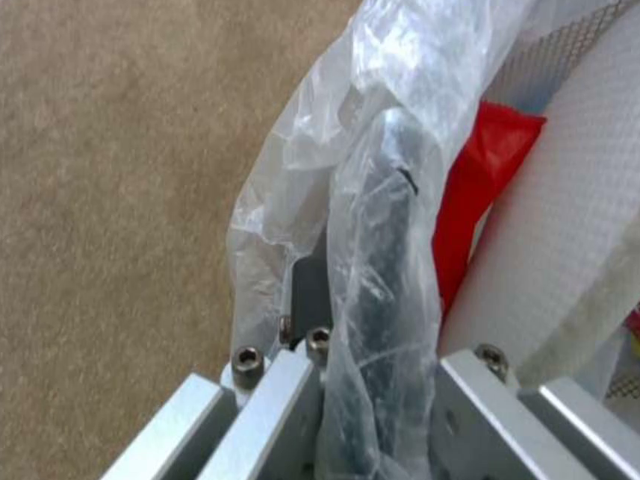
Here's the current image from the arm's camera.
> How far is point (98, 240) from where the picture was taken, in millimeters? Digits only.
370
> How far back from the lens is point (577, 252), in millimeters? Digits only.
119
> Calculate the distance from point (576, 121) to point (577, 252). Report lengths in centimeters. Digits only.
4.0
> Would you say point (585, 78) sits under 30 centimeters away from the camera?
Yep
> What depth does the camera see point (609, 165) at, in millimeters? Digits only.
117
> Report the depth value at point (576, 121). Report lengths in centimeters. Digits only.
13.4
